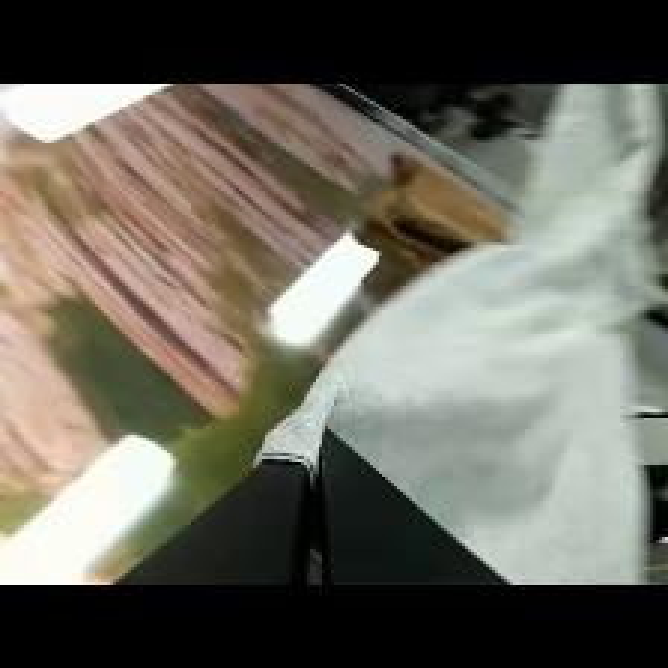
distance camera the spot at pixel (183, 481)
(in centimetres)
Roughly 65 cm
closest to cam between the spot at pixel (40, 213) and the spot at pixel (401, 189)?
The spot at pixel (40, 213)
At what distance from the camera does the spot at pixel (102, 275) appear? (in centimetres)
Roughly 76 cm
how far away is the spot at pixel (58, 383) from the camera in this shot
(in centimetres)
Roughly 66 cm
